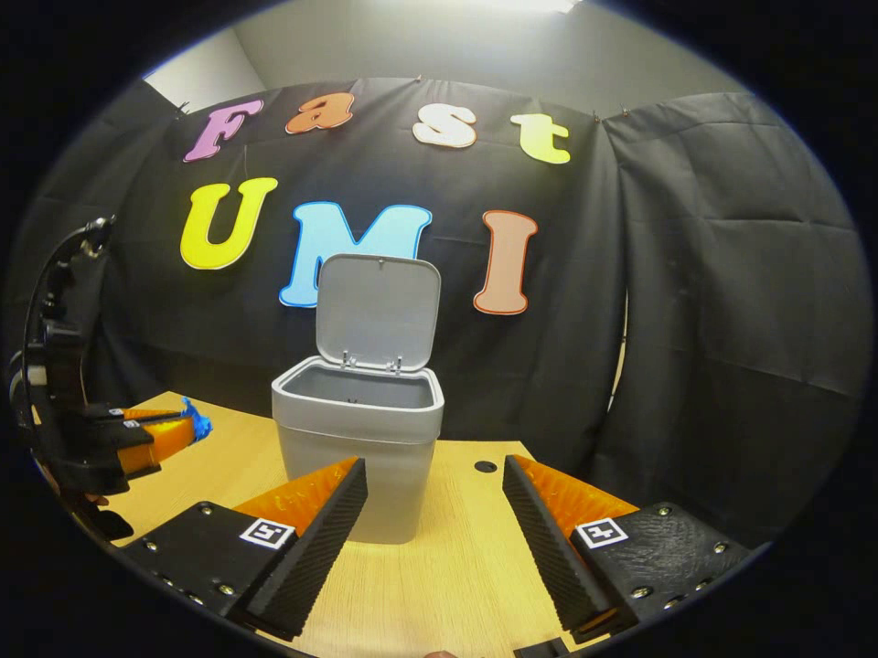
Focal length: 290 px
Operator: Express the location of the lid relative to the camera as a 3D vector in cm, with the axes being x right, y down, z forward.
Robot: (-9.0, -7.5, 44.5)
